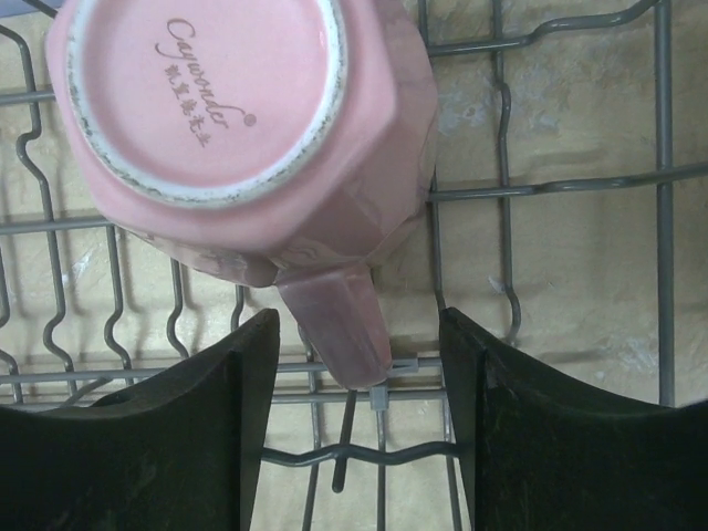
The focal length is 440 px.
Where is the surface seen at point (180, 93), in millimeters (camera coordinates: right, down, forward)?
(-30, -30, 72)

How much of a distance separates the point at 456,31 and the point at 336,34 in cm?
12.9

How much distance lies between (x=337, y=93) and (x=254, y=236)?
1.11 inches

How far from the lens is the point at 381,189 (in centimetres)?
8.4

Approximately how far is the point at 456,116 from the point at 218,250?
0.430 feet

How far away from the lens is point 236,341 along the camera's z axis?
0.363 feet

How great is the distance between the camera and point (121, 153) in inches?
2.91

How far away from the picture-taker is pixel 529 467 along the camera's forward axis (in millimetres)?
69

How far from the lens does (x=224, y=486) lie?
0.09 meters

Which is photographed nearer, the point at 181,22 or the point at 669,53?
the point at 181,22

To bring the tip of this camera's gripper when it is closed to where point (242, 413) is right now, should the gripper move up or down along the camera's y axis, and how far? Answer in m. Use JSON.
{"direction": "down", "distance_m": 0.017}

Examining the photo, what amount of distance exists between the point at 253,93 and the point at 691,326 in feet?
0.65

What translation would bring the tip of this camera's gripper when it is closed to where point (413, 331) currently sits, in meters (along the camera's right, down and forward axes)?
(0.024, 0.010, 0.038)

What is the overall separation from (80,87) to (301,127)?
0.130ft

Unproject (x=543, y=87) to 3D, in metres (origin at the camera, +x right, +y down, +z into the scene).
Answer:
(0.073, -0.074, 0.173)

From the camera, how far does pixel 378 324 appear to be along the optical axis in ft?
0.39

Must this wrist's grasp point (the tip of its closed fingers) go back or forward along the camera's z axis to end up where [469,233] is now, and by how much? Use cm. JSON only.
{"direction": "forward", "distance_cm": 3.2}

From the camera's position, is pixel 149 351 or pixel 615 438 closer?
pixel 615 438

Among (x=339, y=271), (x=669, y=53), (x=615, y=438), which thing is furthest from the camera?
(x=669, y=53)

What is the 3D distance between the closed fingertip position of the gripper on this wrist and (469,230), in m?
0.07

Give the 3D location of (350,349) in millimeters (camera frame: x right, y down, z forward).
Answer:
(-3, 21, 116)

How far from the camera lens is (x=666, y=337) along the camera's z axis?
7.09 inches

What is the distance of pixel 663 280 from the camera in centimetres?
17.9

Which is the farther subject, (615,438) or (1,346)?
(1,346)

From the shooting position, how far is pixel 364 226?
0.09 m

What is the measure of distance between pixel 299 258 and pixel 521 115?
0.429 feet

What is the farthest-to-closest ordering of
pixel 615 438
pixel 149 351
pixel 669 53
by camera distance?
pixel 149 351 > pixel 669 53 > pixel 615 438
